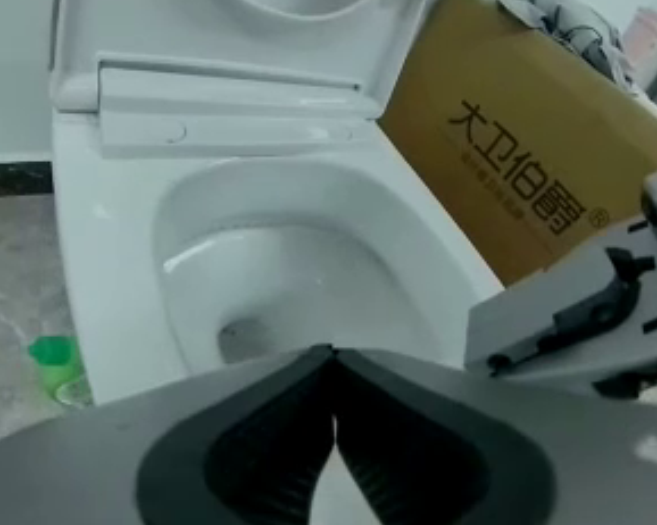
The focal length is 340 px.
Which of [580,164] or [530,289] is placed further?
[580,164]

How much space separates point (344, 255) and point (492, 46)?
545 mm

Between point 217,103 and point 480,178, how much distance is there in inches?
23.27

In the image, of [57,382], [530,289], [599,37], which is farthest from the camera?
[599,37]

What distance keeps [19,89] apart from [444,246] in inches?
27.82

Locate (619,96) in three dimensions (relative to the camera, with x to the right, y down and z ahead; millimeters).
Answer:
(496, -249, 429)

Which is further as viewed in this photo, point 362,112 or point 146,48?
point 362,112

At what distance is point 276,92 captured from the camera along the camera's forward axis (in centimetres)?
32.6

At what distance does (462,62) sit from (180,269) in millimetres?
692

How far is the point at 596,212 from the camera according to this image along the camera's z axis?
0.515m

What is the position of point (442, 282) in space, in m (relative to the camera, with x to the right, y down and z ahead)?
(0.117, 0.023, 0.351)

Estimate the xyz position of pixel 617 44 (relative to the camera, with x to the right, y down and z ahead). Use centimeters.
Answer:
(59.5, -40.1, 47.8)

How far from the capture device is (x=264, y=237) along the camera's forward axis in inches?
16.69

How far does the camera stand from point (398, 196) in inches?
14.35

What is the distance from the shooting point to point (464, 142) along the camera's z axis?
69.0 centimetres

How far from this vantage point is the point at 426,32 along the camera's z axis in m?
0.680

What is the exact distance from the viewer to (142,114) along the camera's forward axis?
247mm

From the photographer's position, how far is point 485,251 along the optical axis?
72.0cm

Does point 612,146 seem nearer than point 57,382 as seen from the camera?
No

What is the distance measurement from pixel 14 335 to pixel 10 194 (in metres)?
0.318

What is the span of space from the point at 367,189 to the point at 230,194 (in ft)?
0.492

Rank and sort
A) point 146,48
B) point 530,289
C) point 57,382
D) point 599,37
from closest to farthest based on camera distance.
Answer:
1. point 530,289
2. point 146,48
3. point 57,382
4. point 599,37

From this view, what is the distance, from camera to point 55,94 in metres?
0.207
